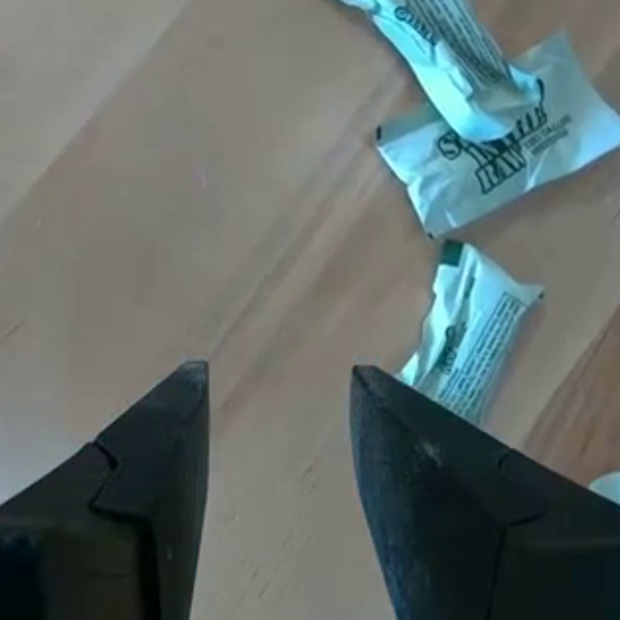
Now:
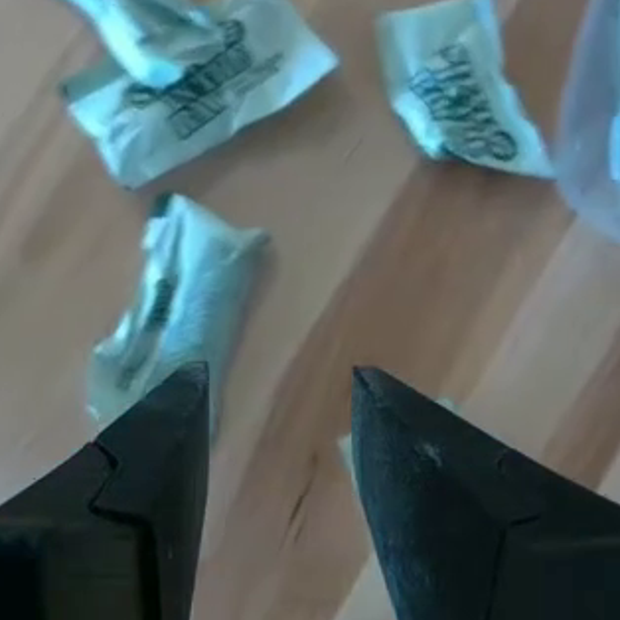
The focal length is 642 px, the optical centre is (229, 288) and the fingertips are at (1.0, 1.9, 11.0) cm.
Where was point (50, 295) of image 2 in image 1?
[343, 331]
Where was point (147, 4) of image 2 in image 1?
[471, 59]
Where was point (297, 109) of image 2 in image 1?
[586, 173]
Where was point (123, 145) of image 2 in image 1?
[434, 193]
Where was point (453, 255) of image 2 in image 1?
out of view
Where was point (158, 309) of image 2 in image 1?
[444, 354]
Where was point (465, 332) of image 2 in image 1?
out of view
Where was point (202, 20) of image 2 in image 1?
[523, 82]
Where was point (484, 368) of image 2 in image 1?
out of view
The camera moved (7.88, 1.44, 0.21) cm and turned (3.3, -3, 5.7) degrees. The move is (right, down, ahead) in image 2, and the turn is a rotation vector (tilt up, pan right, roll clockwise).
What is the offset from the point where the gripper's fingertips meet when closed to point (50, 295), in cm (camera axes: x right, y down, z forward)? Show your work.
Match in image 1: (343, 331)
Lens distortion: small
With the camera's turn undone = (343, 331) rotated by (-3.3, 3, -5.7) degrees = (384, 356)
Shift in x = 384 - 50 = 334 px
Pixels from centre = 384 - 229 = 155 px
Depth = (focal length * move right - pixels from centre * move ahead) / shift = (642 * 7.88 - 155 * 0.21) / 334 = (5058.96 - 32.55) / 334 = 5026.41 / 334 = 15.0 cm
Right of the camera = (x - centre x) * depth / focal length = (50 - 229) * 15.0 / 642 = -4.2 cm
Down from the camera = (y - centre y) * depth / focal length = (295 - 288) * 15.0 / 642 = 0.2 cm
From the fingertips = (right, down, depth) - fingertips = (-4.2, 0.2, 15.0) - (1.0, 1.9, 11.0) = (-5.2, -1.7, 4.0) cm
Between the fingers? no
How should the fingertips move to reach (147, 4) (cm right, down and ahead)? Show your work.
Match in image 1: (471, 59)
Lens distortion: small
With the camera's turn undone = (471, 59) rotated by (-3.3, 3, -5.7) degrees = (483, 71)
Shift in x = 483 - 147 = 336 px
Pixels from centre = 483 - 229 = 254 px
Depth = (focal length * move right - pixels from centre * move ahead) / shift = (642 * 7.88 - 254 * 0.21) / 336 = (5058.96 - 53.34) / 336 = 5005.62 / 336 = 14.9 cm
Right of the camera = (x - centre x) * depth / focal length = (147 - 229) * 14.9 / 642 = -1.9 cm
Down from the camera = (y - centre y) * depth / focal length = (4 - 288) * 14.9 / 642 = -6.6 cm
From the fingertips = (right, down, depth) - fingertips = (-1.9, -6.6, 14.9) - (1.0, 1.9, 11.0) = (-2.9, -8.5, 3.9) cm
Between the fingers? no
